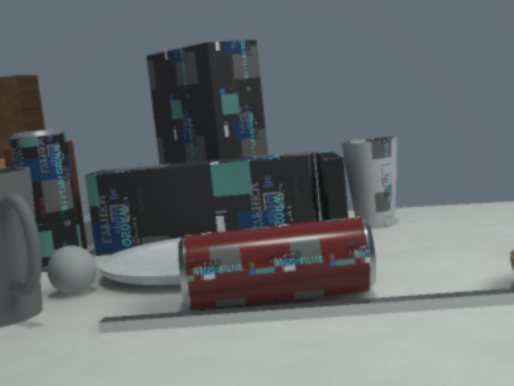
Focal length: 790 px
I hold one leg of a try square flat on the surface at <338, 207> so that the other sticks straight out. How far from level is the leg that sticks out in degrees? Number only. 0
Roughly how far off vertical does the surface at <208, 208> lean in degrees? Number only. 0
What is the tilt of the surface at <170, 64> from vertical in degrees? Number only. 0
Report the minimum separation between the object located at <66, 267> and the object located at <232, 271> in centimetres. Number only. 10.0
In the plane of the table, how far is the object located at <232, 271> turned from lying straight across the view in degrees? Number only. 2
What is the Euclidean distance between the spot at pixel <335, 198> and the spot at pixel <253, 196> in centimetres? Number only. 8.1
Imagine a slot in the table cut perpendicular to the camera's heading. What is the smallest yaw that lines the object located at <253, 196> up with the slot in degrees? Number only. 10
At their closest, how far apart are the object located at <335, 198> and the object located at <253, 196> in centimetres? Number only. 0.6
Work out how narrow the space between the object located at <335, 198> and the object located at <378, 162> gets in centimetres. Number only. 0.7
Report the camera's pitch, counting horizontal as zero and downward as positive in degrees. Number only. 7
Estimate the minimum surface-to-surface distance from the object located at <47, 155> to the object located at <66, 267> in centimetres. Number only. 9.2
